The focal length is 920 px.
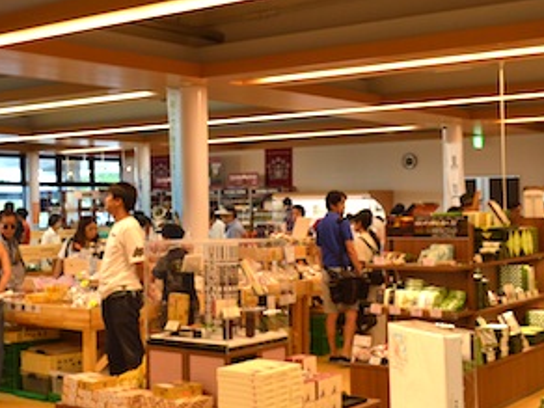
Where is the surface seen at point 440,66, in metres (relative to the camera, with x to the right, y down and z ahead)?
(1.66, -1.37, 9.32)

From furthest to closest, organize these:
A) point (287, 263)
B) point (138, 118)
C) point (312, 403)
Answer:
point (138, 118), point (287, 263), point (312, 403)

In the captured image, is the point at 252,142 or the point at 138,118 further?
the point at 252,142

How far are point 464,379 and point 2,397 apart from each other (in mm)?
6387

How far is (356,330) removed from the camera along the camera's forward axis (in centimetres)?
1008

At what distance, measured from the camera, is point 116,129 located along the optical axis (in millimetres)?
16218

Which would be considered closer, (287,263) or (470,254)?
(287,263)

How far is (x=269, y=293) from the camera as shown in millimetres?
6046

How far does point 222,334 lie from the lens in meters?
5.77

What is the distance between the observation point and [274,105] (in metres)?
11.6

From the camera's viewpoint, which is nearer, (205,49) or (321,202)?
(205,49)

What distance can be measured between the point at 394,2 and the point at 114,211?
11.5 ft

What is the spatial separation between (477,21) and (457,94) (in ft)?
12.8

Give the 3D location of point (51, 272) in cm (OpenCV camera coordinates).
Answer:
(-276, 87, 1129)

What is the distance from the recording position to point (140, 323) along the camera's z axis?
7.12 metres

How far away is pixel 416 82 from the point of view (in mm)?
12165

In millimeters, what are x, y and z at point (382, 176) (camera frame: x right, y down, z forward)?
(2415, -621, 20634)

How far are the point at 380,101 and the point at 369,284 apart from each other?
335cm

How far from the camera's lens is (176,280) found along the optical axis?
5979 millimetres

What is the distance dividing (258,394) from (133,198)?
8.09 ft

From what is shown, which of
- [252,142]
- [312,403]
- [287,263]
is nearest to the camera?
[312,403]

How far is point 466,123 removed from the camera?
15.8 meters

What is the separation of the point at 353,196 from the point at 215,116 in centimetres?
710
